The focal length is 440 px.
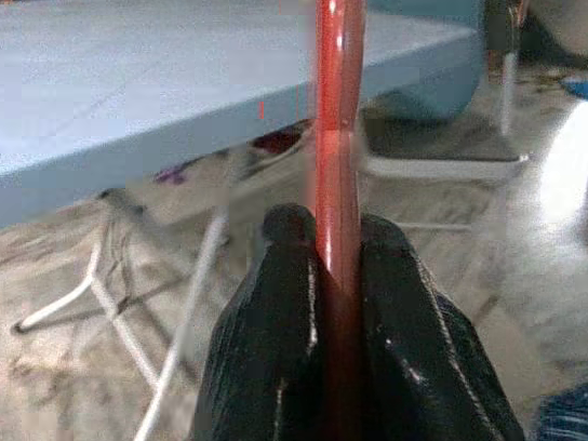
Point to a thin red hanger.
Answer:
(337, 108)

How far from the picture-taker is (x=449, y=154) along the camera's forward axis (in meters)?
0.953

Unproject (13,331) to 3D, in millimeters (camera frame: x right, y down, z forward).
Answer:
(-664, 262, 1054)

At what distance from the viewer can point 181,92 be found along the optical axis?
0.401m

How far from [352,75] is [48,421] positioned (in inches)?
40.43

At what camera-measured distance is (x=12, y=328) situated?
1060 mm

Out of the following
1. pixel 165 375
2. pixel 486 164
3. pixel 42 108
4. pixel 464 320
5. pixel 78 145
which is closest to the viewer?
pixel 464 320

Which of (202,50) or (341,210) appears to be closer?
(341,210)

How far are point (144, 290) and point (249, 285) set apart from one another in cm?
117.8

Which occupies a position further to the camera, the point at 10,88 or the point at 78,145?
the point at 10,88

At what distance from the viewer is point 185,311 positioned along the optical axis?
72.0cm

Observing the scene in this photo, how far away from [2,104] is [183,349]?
48.6 centimetres

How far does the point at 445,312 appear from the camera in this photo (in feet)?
0.213

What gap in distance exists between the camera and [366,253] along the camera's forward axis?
74 mm

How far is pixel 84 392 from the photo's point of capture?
92.6 centimetres

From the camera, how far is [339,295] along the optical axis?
0.072m

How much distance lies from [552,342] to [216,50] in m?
1.008

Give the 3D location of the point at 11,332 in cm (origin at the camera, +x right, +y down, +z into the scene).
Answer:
(-66.8, 26.4, 105.1)
